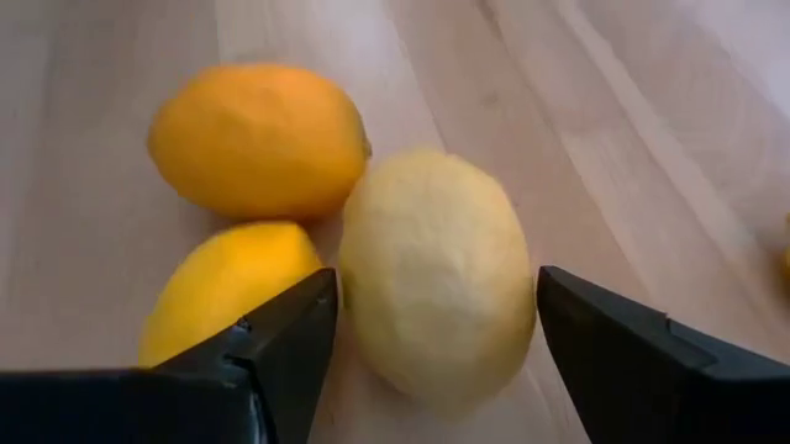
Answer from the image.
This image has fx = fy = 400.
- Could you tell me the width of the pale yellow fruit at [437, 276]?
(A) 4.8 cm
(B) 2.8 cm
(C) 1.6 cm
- A
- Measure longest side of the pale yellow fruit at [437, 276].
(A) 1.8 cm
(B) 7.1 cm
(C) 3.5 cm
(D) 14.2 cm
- B
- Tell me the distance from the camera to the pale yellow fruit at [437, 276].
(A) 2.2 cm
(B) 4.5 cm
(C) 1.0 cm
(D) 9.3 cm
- D
